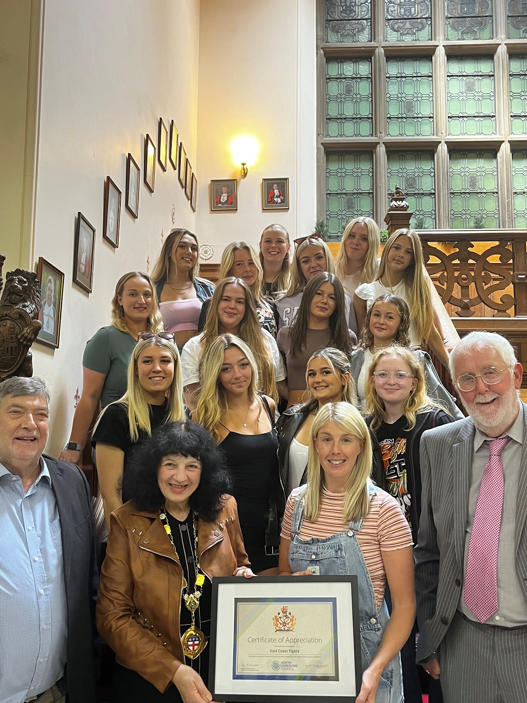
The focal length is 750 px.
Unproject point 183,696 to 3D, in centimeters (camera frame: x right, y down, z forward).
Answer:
(-24, 102, 226)

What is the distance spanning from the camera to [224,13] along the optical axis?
9.67m

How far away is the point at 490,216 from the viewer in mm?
9675

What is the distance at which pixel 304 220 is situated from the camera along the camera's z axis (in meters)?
9.36

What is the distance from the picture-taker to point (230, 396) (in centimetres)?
325

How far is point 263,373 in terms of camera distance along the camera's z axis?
3.66 metres

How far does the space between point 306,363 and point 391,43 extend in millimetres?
7523

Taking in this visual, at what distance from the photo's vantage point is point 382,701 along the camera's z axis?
2.26 metres

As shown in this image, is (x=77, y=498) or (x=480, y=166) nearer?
(x=77, y=498)

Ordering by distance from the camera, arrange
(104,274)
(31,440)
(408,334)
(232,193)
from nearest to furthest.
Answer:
(31,440), (408,334), (104,274), (232,193)

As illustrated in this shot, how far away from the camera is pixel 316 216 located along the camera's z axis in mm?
9604

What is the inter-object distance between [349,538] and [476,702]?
1.89 ft

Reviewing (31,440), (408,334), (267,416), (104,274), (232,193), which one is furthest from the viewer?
(232,193)

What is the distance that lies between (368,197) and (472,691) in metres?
8.24

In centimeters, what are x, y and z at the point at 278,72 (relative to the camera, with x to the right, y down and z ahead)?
(19, -356, 952)

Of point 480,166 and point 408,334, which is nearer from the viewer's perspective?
point 408,334

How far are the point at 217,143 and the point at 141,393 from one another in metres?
7.00

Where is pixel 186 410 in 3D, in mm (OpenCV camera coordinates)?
(-337, 255, 3287)

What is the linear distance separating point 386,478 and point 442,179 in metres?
7.60

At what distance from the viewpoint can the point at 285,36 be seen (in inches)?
377

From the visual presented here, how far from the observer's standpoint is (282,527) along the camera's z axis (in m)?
2.53

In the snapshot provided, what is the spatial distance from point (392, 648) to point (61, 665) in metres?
1.02

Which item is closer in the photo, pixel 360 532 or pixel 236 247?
pixel 360 532
